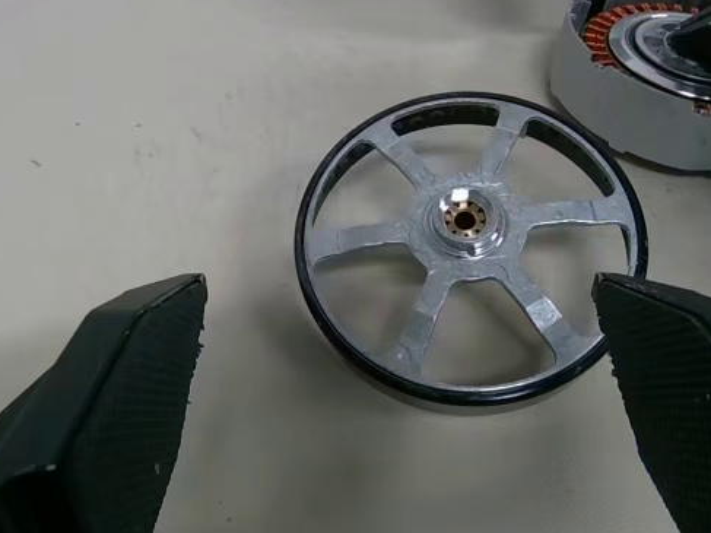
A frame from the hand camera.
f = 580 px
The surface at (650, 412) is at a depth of 8.6 centimetres.
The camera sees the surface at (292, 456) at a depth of 12.8 centimetres.
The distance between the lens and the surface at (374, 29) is 23.7 centimetres.
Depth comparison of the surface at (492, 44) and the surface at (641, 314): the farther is the surface at (492, 44).
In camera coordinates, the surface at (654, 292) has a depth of 8.5 centimetres.
